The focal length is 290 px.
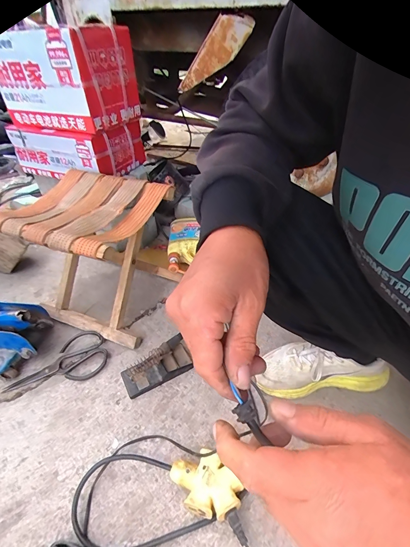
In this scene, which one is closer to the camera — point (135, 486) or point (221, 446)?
point (221, 446)

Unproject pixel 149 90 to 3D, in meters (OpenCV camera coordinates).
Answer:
(-0.234, -0.768, 1.215)

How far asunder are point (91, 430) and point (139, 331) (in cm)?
22.7

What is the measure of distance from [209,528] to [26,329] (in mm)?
502

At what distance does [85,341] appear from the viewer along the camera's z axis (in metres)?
0.699

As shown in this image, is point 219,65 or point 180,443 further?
point 219,65

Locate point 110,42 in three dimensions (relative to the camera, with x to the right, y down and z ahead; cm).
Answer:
(-23.0, -56.2, 70.6)

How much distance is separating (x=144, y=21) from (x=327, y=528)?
130.8cm

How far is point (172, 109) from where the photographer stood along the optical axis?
132.0cm

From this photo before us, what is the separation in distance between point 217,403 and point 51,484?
1.030 feet

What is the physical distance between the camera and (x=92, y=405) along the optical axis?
585 mm

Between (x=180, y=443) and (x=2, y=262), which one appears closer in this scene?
(x=180, y=443)

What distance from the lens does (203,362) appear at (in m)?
0.200

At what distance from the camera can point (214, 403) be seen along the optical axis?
58.1 cm

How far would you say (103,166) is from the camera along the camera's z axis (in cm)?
79.6

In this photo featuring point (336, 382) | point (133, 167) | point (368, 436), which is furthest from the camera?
point (133, 167)

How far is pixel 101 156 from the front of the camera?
0.781 metres

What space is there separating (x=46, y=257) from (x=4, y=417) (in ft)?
1.739

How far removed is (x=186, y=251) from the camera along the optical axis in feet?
2.774

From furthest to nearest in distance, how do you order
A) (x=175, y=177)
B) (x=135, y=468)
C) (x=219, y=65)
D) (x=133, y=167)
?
(x=175, y=177)
(x=133, y=167)
(x=219, y=65)
(x=135, y=468)

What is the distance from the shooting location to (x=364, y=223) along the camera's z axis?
11.29 inches

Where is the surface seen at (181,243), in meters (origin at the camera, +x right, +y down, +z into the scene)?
(-0.070, -0.091, 0.865)

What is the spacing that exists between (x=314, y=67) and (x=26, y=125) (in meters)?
0.908
